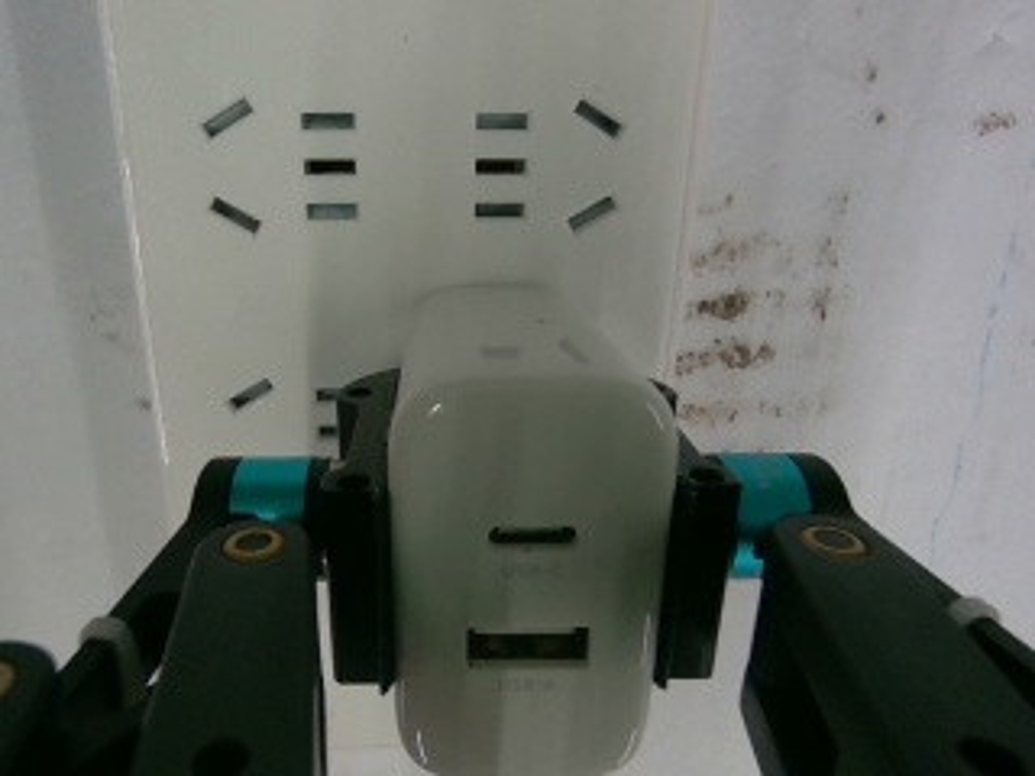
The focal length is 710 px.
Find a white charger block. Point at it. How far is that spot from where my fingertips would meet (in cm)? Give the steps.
Where the fingertips would meet: at (481, 428), depth ≈ 11.2 cm
White charger block: at (535, 441), depth ≈ 6.9 cm
Forward = object depth - fingertip depth = 6.9 - 11.2 = -4.3 cm
Right of the fingertips ≈ 0.2 cm
Down from the fingertips ≈ -0.1 cm
Distance = √(forward² + right² + down²) = √((-4.3)² + 0.2² + (-0.1)²) = 4.3 cm
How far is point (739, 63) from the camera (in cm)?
12.9
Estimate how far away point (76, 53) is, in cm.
12.2
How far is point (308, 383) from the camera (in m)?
0.114
